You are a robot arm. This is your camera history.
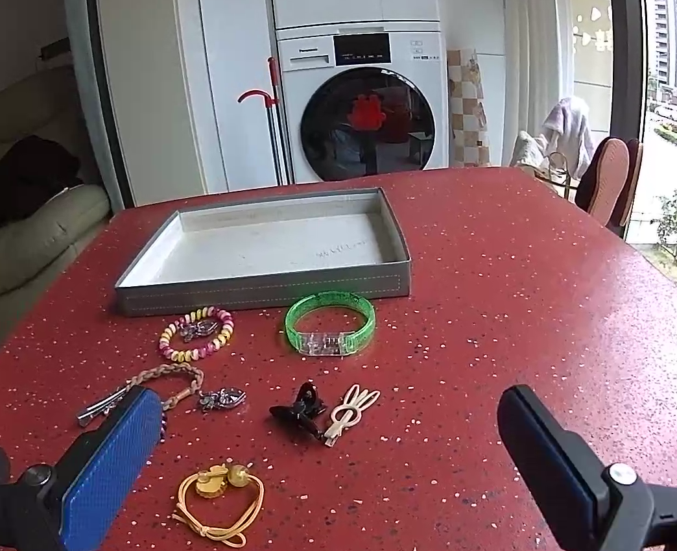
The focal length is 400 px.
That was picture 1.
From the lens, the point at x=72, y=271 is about 18.9 in away.
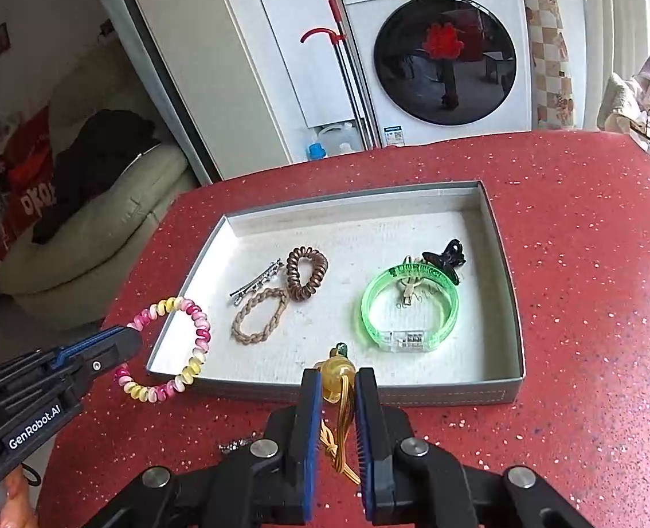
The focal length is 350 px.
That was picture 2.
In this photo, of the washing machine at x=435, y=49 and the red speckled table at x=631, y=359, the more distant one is the washing machine.
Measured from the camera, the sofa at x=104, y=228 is 35.0 in away.
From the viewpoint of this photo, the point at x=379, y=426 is 3.0 in away.
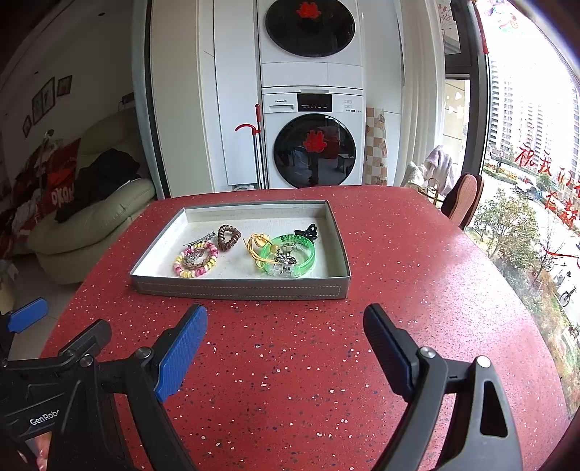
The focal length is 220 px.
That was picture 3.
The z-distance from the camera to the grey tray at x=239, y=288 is 9.8 in.
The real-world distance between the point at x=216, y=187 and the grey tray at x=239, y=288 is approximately 38.9 in.
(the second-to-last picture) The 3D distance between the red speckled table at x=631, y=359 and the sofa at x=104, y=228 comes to 44.9 in.
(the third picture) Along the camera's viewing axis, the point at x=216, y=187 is 43.9 in out.
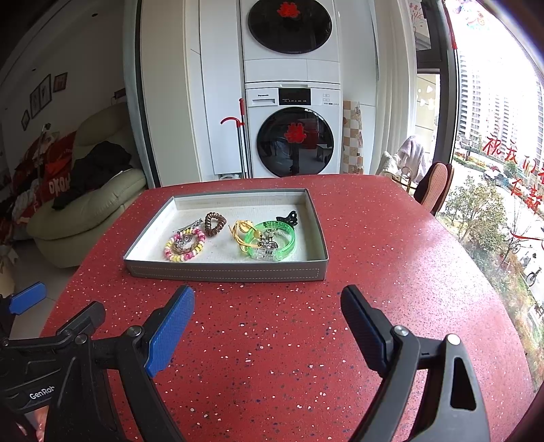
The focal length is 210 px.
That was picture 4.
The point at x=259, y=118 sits 44.5 in from the camera.
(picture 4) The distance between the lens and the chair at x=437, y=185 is 24.4 in.
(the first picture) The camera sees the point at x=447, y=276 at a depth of 15.3 in.
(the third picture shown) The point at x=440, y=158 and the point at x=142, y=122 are 55.4 in apart.
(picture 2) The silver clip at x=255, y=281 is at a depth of 13.5 in.
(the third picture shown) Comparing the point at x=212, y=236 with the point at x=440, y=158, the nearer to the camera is the point at x=212, y=236.
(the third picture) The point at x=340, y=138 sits 46.1 in from the camera.
